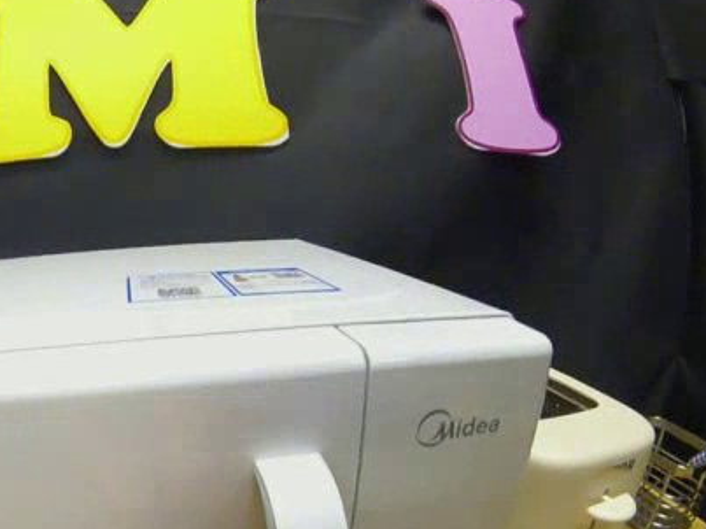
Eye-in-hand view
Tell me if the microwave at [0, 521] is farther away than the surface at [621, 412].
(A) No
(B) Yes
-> (A)
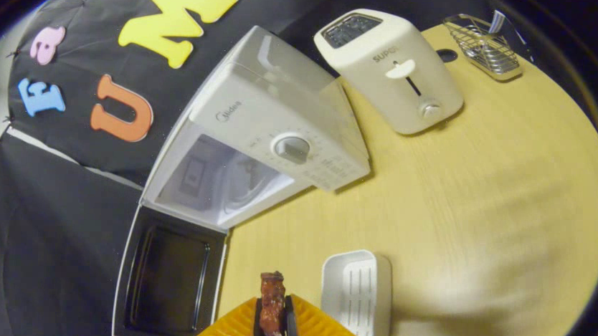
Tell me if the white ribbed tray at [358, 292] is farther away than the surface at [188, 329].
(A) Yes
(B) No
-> (B)
